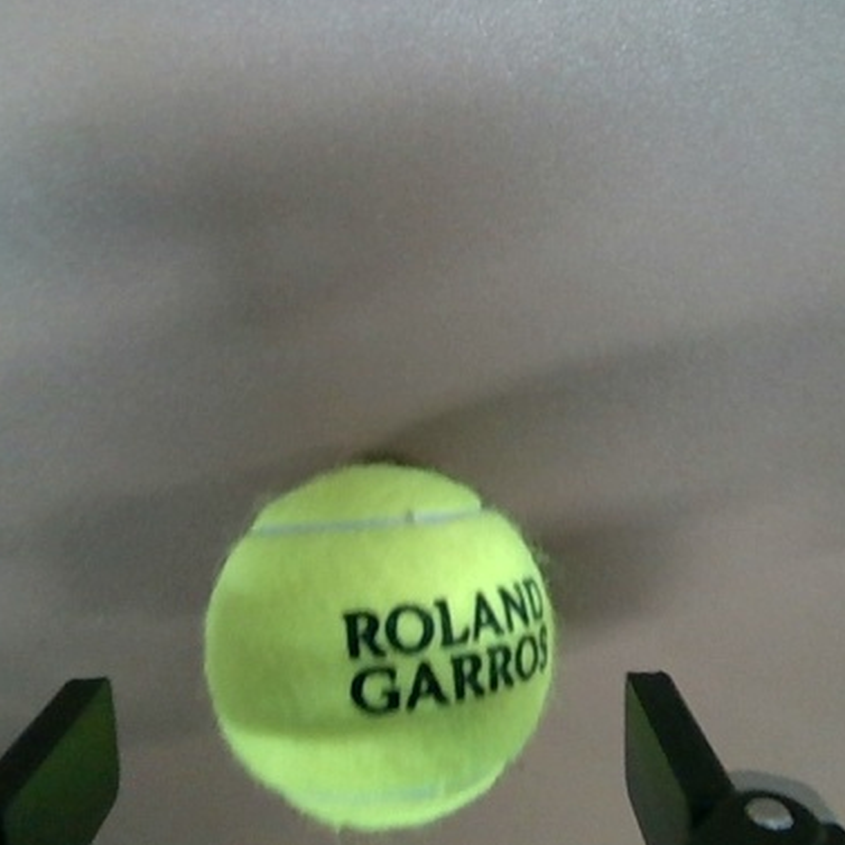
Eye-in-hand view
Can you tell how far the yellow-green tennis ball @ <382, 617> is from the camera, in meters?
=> Somewhere near 0.147 meters.
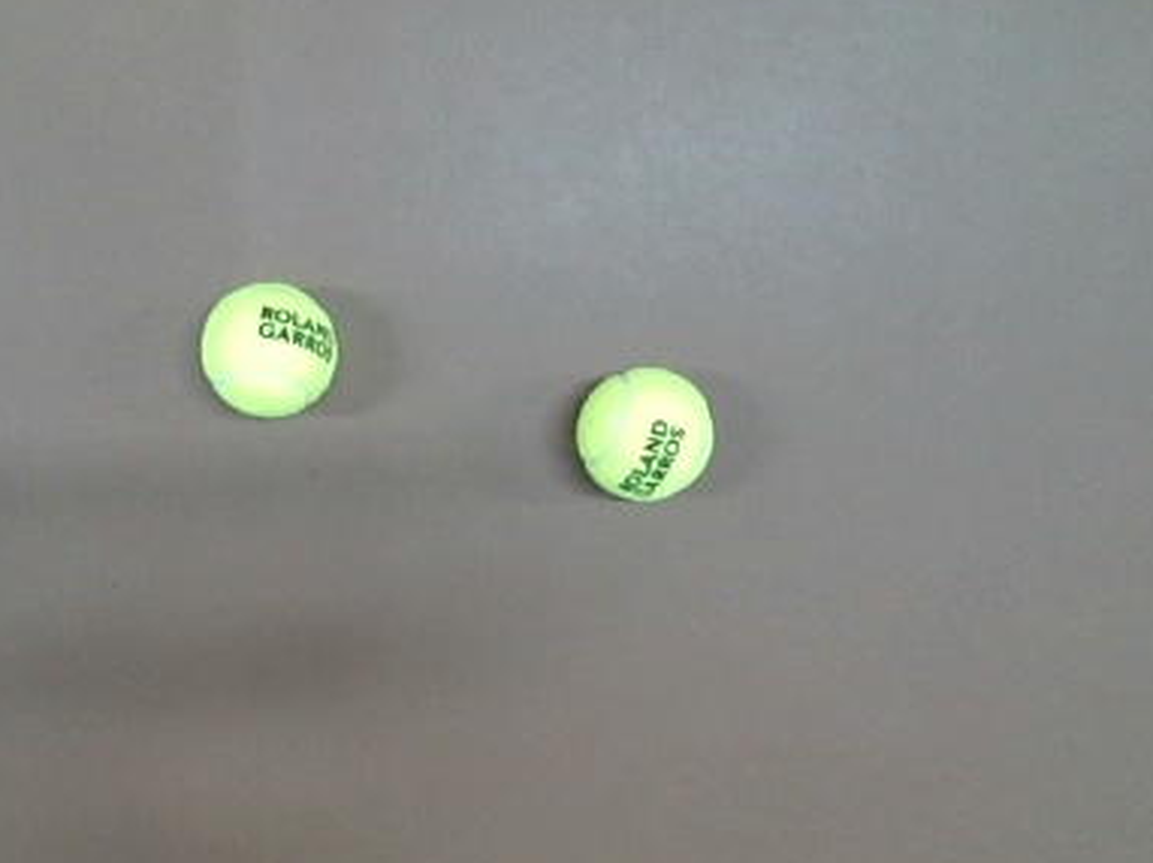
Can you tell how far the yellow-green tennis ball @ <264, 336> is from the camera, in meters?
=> Somewhere near 0.567 meters.
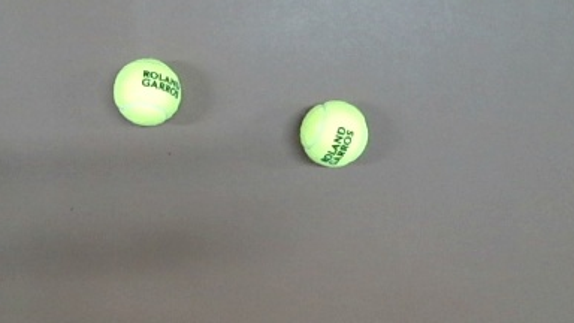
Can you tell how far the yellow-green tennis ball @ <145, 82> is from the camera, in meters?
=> Somewhere near 0.565 meters.
